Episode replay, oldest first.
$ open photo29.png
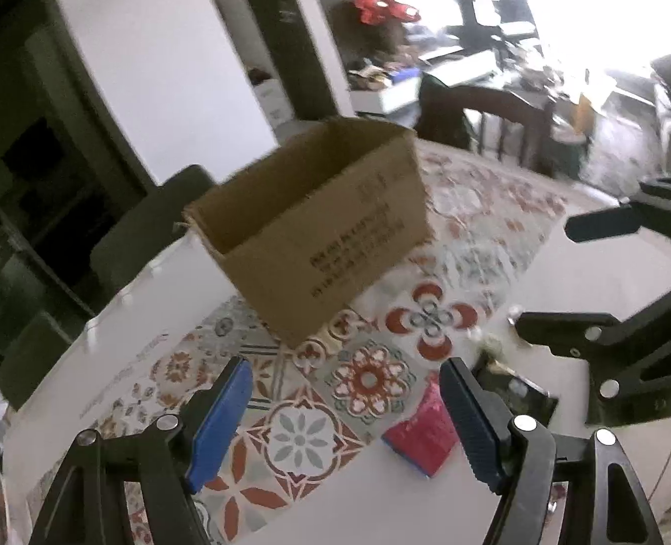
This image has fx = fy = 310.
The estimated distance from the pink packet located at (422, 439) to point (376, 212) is 9 in.
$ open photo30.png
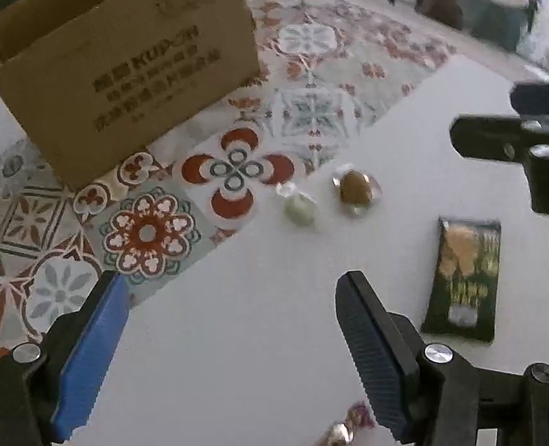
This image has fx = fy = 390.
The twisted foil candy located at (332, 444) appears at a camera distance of 8 in.
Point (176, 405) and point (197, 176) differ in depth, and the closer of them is point (176, 405).
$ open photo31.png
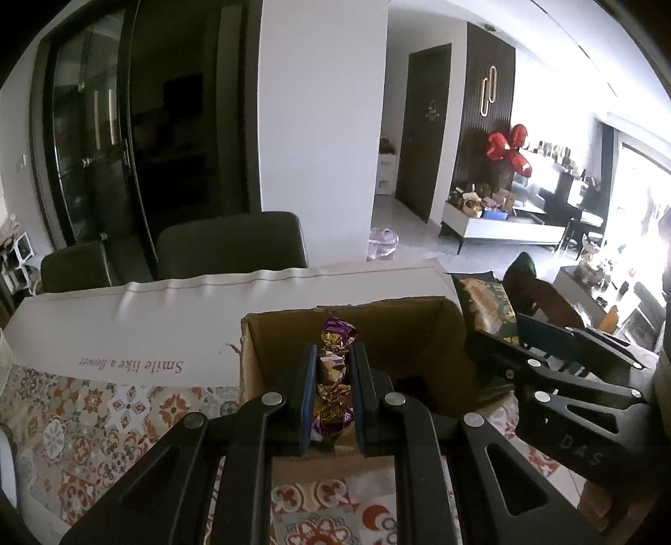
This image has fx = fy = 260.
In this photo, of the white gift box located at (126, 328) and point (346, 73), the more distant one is point (346, 73).
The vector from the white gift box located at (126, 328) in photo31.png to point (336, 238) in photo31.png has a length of 47 in.
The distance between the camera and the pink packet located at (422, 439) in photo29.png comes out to 8 in.
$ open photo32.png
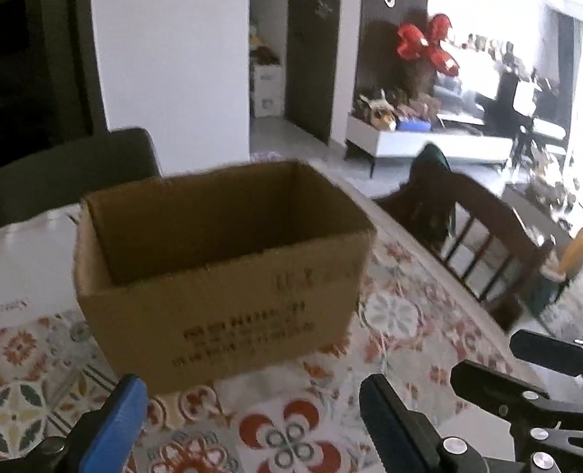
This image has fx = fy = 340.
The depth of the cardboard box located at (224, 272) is 9 in.
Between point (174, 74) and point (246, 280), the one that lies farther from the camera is point (174, 74).
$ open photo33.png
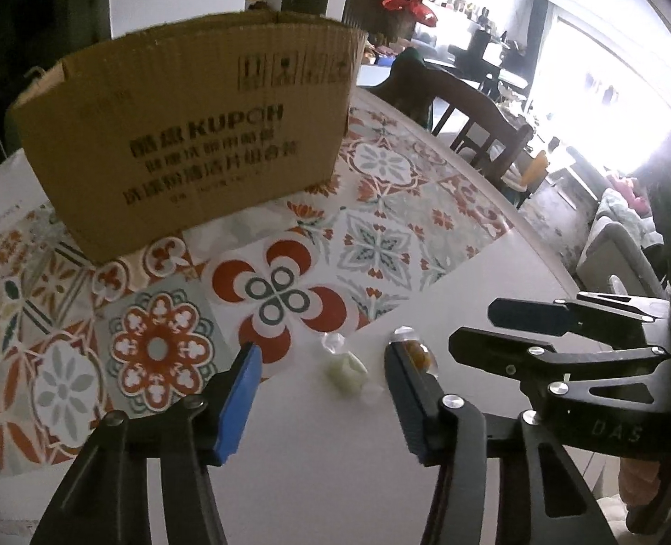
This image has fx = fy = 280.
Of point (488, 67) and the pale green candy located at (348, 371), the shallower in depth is the pale green candy located at (348, 371).
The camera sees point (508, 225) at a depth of 12 in.
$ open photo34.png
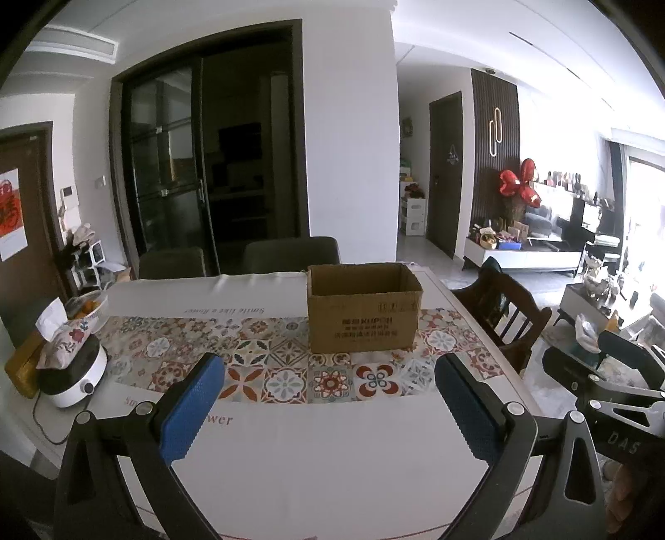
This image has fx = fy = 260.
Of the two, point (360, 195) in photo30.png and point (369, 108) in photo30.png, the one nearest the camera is point (360, 195) in photo30.png.
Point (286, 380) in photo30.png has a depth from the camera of 9 in.
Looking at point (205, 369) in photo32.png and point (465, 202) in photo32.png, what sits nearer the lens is point (205, 369) in photo32.png.
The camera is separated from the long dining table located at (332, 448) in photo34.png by 14 in.
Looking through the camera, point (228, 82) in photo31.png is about 36 in away.
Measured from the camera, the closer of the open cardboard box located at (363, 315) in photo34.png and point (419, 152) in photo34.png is the open cardboard box located at (363, 315) in photo34.png.
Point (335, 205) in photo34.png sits 62 in from the camera.
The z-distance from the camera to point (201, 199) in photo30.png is 12 in.
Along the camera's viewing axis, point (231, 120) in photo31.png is 41 in out.
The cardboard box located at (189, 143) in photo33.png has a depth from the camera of 6 in.
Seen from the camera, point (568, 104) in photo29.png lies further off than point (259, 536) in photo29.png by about 40 in.
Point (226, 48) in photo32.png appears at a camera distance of 47 in.
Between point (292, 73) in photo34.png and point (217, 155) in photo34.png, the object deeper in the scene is point (217, 155) in photo34.png.
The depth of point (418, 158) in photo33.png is 13 in.
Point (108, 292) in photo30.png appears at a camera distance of 4 in.
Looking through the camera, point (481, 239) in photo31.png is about 83 in away.
